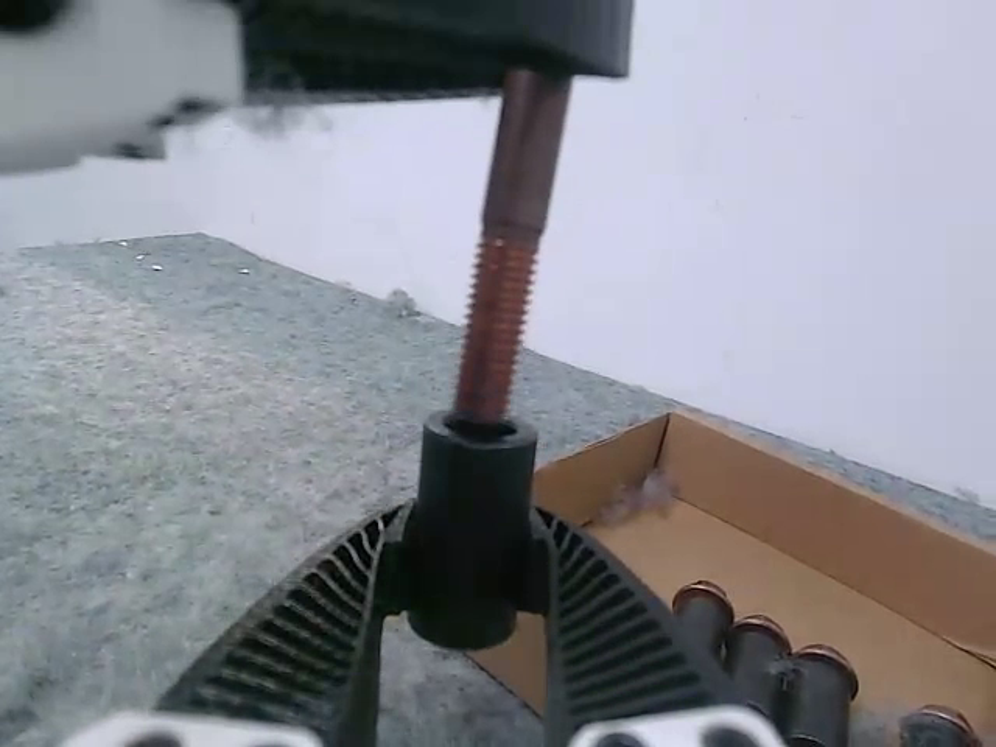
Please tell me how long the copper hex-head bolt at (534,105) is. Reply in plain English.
Measured along its longest side, the copper hex-head bolt at (534,105) is about 5.0 centimetres.
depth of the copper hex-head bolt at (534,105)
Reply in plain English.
The copper hex-head bolt at (534,105) appears at a camera distance of 8.8 centimetres.
